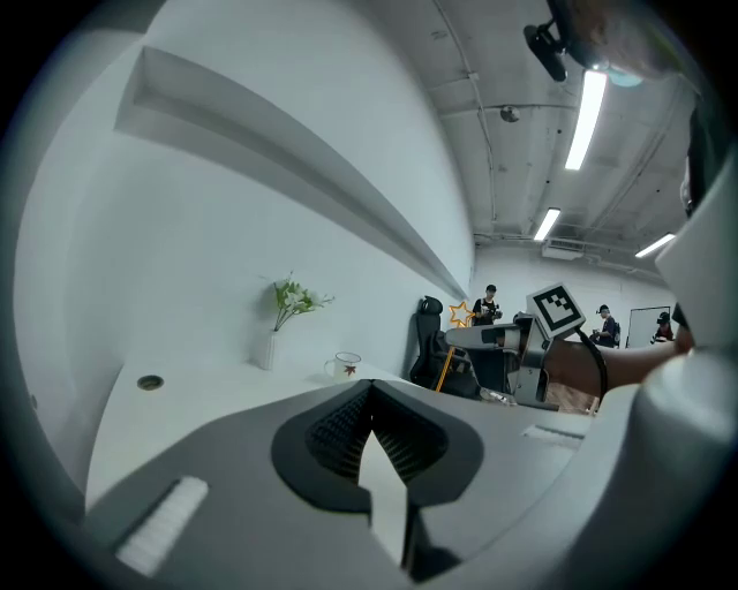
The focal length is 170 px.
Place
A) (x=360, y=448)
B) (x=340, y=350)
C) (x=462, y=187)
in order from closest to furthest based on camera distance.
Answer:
(x=360, y=448) < (x=340, y=350) < (x=462, y=187)

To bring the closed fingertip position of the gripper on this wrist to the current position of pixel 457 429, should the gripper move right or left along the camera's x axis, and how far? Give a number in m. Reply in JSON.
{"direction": "right", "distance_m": 0.026}

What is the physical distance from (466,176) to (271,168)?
292.3cm

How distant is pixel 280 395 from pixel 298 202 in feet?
2.020

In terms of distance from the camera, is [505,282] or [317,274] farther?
[505,282]

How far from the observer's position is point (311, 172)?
0.570 metres

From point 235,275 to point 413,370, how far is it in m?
1.500

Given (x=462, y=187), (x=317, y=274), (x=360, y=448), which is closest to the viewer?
(x=360, y=448)

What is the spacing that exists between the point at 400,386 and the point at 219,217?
57.8 cm

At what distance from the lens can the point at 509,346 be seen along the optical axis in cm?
18.9

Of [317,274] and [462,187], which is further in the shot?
[462,187]

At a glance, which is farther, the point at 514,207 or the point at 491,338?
the point at 514,207

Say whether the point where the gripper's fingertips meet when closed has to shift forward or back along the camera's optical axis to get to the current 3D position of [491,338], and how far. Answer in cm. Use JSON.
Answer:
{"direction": "forward", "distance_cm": 9.4}

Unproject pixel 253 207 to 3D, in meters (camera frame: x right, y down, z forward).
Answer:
(-0.353, -0.264, 0.440)

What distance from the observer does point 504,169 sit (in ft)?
6.448

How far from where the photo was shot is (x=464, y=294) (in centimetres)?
337.5

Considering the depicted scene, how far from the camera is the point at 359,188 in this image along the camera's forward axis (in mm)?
662

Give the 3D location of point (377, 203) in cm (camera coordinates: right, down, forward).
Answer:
(3.9, -43.1, 76.4)

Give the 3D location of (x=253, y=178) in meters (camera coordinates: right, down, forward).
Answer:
(-0.355, -0.358, 0.415)

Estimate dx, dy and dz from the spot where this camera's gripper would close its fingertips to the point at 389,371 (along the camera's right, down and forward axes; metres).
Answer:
(0.150, 0.563, 1.202)

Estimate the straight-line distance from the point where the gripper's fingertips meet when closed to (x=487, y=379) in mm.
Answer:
223

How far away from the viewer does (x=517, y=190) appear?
7.458ft

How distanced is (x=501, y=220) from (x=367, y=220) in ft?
13.609

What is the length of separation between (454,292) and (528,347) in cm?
334.7

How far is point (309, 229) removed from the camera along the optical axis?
616mm

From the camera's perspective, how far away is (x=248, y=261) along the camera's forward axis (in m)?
0.459

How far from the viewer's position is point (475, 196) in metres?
2.605
